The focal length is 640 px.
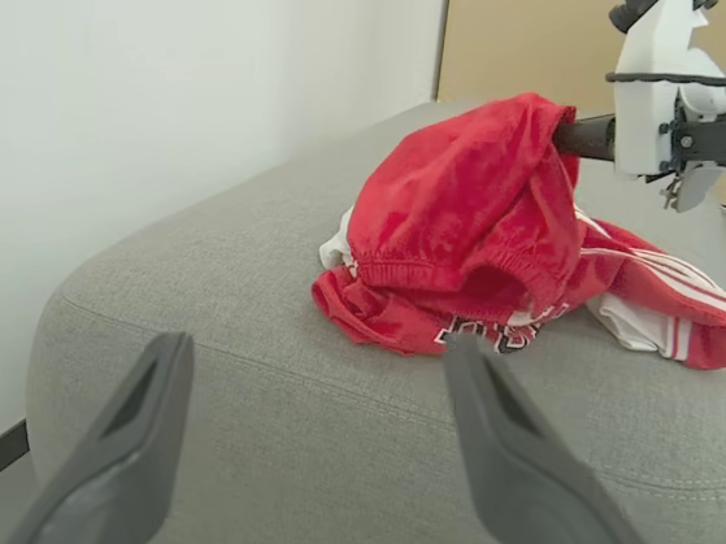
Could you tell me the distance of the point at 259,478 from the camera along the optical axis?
40.4 cm

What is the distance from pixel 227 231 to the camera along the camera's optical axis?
0.540 m

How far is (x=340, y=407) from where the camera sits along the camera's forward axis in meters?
0.388

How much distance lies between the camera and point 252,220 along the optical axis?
56.3cm

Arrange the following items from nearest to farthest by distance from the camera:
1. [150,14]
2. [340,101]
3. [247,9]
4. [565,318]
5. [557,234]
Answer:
[557,234], [565,318], [150,14], [247,9], [340,101]

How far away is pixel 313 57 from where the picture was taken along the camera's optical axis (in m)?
1.229

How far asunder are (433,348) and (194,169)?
0.677 meters

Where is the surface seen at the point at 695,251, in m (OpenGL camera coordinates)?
(0.309, 0.019, -0.608)

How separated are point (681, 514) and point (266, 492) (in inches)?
9.28

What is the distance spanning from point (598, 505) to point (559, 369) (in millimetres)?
330

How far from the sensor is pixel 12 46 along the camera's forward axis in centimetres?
62.3

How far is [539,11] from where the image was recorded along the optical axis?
1.788m

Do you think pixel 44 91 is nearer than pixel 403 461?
No

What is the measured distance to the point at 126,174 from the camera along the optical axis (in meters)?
0.826

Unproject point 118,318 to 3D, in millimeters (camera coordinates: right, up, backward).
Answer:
(-178, -34, -456)

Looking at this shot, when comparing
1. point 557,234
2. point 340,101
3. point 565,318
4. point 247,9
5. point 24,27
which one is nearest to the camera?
point 557,234

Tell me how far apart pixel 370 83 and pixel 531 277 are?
125.3 cm

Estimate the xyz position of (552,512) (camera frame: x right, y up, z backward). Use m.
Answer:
(0.022, -0.028, -0.074)

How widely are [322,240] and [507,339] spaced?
0.185m

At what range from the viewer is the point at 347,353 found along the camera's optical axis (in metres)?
0.405

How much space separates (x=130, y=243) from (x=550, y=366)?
0.355m

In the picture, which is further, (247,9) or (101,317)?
(247,9)

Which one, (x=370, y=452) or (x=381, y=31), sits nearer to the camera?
(x=370, y=452)
